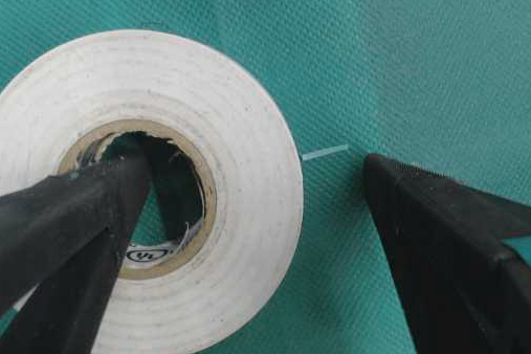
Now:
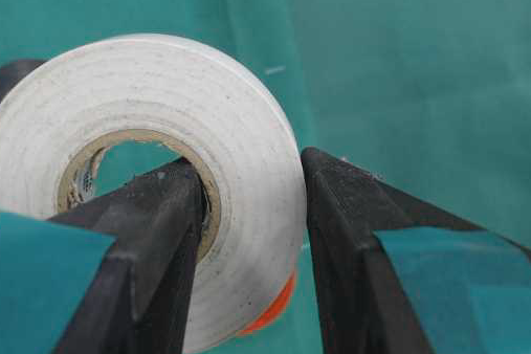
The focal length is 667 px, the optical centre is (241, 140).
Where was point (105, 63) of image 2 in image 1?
moved
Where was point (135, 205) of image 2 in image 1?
on the gripper
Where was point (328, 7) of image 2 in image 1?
[470, 21]
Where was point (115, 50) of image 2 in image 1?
moved
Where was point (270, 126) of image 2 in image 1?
moved
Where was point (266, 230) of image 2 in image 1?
moved
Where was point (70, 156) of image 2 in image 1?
moved
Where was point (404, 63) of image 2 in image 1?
out of view
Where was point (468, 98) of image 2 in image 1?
out of view
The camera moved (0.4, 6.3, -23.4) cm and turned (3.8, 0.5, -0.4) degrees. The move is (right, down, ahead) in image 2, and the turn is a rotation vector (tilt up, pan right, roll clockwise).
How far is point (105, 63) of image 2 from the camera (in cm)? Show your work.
Match in image 1: it moved, so can't triangulate
Depth by eye: about 13.8 cm
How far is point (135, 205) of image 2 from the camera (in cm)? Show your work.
Match in image 1: it moves with the camera, so can't triangulate
Depth by eye: about 10.7 cm
